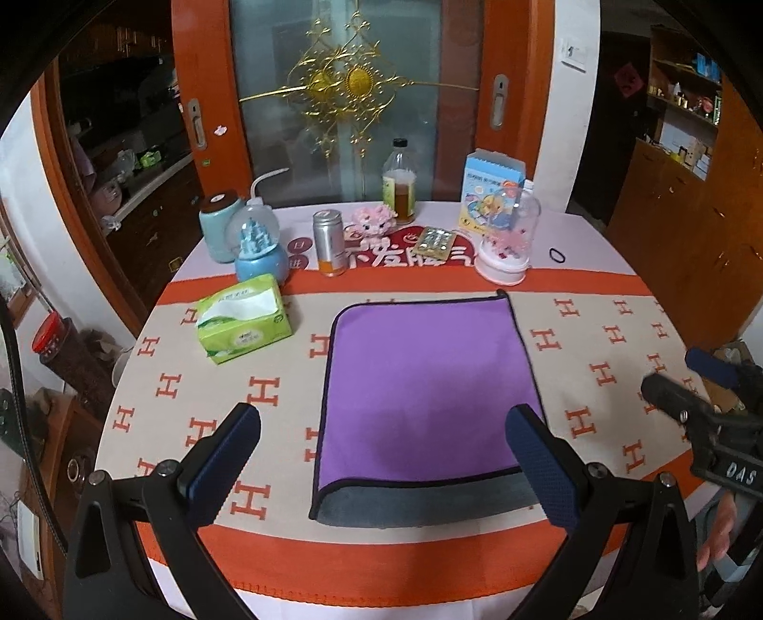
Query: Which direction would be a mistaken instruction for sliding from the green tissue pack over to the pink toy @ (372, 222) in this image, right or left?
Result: left
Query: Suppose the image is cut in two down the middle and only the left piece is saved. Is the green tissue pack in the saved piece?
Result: yes
